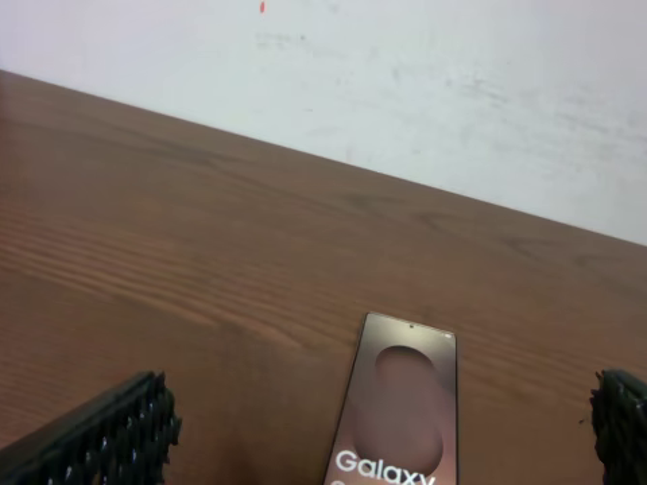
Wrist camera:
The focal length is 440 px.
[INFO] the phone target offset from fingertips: right by 11 mm / down by 152 mm / forward by 121 mm
